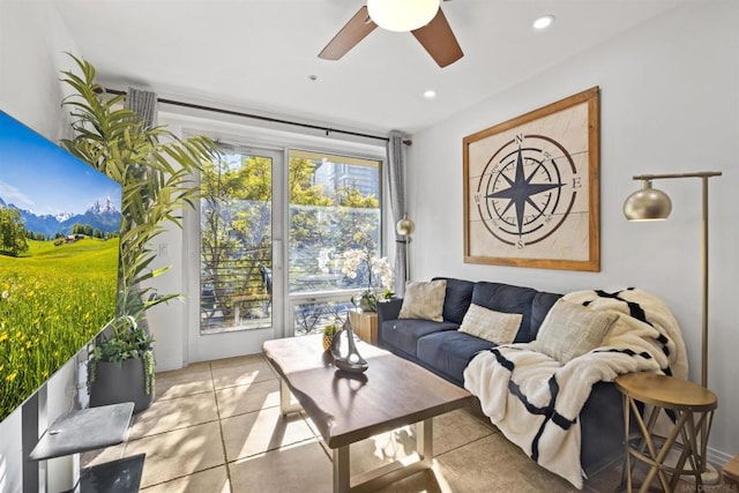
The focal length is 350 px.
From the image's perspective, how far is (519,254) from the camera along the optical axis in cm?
307

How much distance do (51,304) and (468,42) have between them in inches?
106

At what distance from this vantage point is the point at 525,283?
9.97 feet

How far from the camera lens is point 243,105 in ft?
11.5

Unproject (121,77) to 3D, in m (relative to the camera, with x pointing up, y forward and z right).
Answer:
(1.40, 2.91, -2.06)

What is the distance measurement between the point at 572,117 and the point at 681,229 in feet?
3.59

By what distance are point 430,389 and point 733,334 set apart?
65.8 inches

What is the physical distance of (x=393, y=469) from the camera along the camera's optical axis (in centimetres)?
181

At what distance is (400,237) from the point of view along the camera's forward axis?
14.4ft

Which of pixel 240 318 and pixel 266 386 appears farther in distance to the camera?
pixel 240 318

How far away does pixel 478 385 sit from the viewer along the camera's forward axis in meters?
2.17

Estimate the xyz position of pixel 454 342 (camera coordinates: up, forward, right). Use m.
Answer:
(-0.73, 2.66, 0.65)

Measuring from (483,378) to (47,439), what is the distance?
6.73 ft

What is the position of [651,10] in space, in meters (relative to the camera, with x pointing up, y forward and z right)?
(1.44, 2.13, 1.72)

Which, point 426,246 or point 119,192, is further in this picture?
point 426,246

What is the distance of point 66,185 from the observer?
134 cm

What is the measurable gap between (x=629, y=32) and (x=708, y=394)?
2211 mm

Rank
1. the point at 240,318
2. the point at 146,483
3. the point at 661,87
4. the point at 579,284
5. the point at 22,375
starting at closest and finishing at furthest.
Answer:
the point at 22,375 → the point at 146,483 → the point at 661,87 → the point at 579,284 → the point at 240,318

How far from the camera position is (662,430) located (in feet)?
6.34

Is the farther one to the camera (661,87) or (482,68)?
(482,68)

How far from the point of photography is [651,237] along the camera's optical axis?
2.21m

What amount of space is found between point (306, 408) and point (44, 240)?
3.92 ft

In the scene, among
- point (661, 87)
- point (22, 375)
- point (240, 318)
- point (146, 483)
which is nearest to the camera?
point (22, 375)
